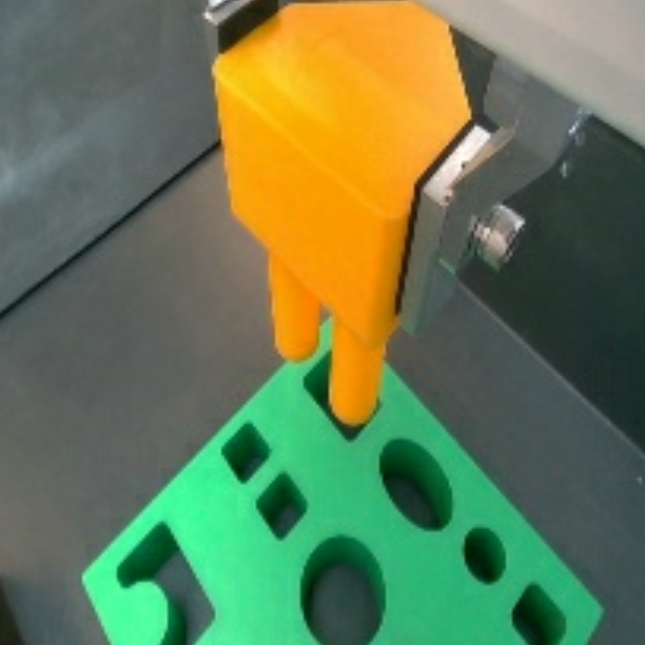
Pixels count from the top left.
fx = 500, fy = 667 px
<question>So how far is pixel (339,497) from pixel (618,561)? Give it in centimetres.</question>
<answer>Around 20.8 centimetres.</answer>
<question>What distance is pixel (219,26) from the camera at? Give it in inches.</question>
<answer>Roughly 5.1 inches.</answer>
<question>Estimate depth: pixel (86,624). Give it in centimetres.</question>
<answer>I'd estimate 34.5 centimetres.</answer>
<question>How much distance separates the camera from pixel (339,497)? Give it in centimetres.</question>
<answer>I'd say 33.3 centimetres.</answer>
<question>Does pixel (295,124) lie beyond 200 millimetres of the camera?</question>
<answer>no</answer>
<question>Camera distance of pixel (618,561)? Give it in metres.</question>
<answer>Its depth is about 0.363 metres.</answer>
